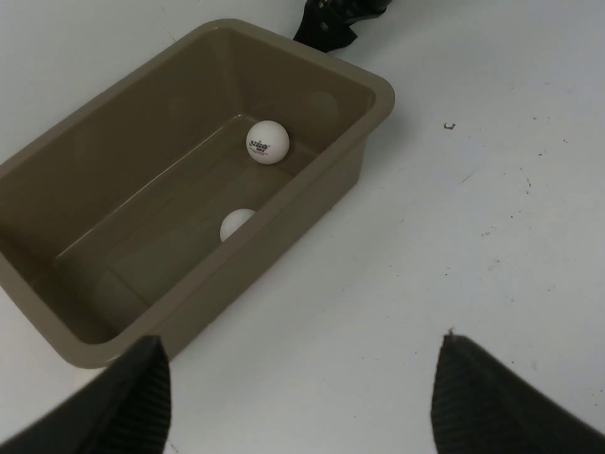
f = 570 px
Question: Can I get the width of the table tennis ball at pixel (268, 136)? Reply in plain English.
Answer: Measured across, the table tennis ball at pixel (268, 136) comes to 39 millimetres.

